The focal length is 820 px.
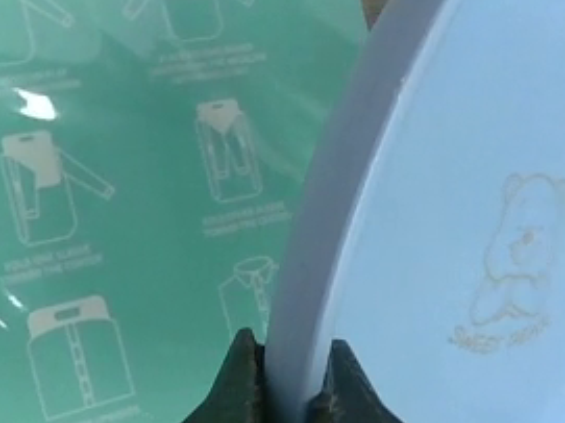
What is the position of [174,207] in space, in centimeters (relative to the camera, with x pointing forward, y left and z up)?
(35.2, 4.6, 0.2)

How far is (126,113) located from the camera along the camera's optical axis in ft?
1.145

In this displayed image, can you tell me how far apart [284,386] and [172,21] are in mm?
270

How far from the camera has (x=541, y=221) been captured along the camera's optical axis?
0.193 m

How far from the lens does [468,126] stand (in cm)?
16.4

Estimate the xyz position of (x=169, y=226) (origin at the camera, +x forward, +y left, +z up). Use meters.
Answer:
(0.351, 0.048, -0.006)

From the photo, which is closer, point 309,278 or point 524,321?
point 309,278

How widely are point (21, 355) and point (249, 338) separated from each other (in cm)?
21.2

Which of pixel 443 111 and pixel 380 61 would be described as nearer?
pixel 380 61

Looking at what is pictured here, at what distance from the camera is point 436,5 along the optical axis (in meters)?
0.110

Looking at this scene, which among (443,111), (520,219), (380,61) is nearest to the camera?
(380,61)

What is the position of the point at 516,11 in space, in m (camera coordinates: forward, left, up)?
(0.163, -0.047, 0.040)

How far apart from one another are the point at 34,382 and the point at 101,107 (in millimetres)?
115

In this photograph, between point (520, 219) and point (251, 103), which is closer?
point (520, 219)

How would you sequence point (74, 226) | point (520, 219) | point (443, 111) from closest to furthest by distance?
1. point (443, 111)
2. point (520, 219)
3. point (74, 226)

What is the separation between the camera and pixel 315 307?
11.3 cm

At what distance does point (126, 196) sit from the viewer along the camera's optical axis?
34.5 centimetres

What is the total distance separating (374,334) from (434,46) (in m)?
0.067

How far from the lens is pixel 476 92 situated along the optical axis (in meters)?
0.162

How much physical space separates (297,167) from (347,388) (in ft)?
0.883

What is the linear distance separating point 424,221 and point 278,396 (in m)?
0.057

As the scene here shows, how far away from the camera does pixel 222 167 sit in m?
0.362

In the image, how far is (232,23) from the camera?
0.372 metres
